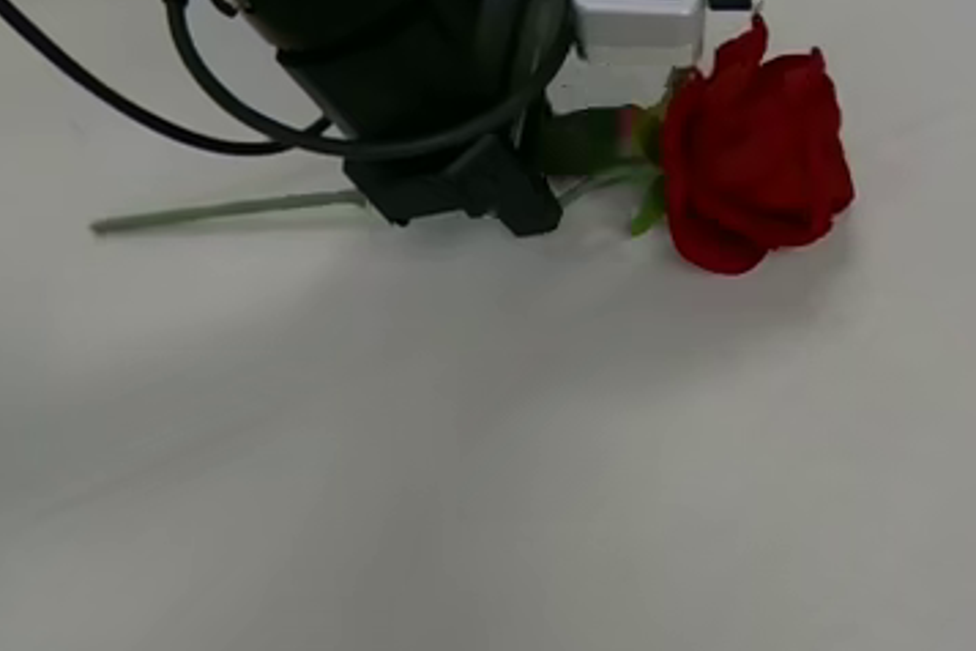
**Question:** How wide should I open the fingers to get around the rose at (x=744, y=160)? Tell me briefly.
**Answer:** The rose at (x=744, y=160): about 64 millimeters.

**Question:** How far is the rose at (x=744, y=160) from me, looking through this camera? Answer in a sentence.
**Answer:** I'd estimate 371 millimeters.

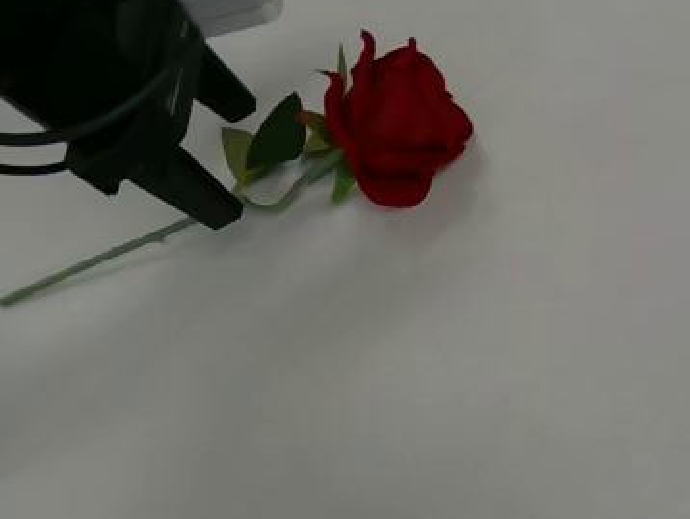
**Question:** How wide should I open the fingers to get around the leaf at (x=282, y=136)? Tell me briefly.
**Answer:** The leaf at (x=282, y=136): about 27 millimeters.

**Question:** How far is the stem at (x=160, y=234) from me, looking through this camera? Answer in a sentence.
**Answer:** I'd estimate 487 millimeters.

